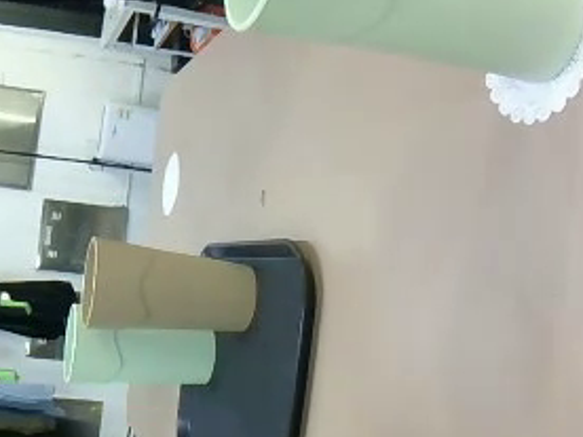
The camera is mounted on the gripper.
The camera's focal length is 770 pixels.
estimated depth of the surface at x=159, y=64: 4.754 metres
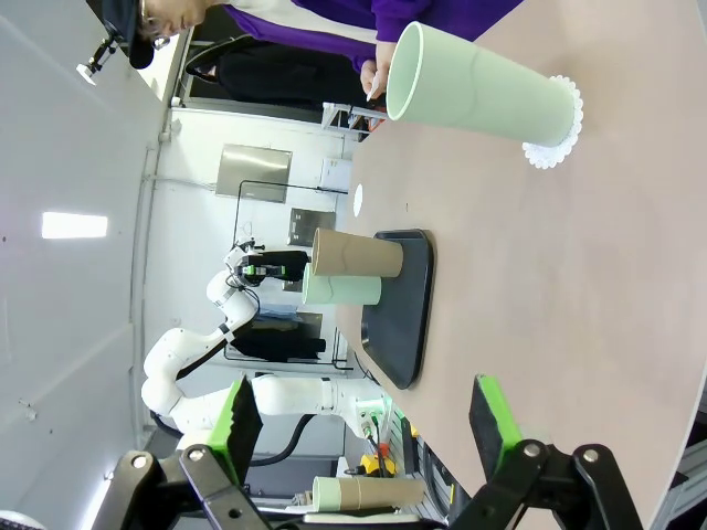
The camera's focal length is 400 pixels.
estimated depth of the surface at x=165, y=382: 1.045 metres
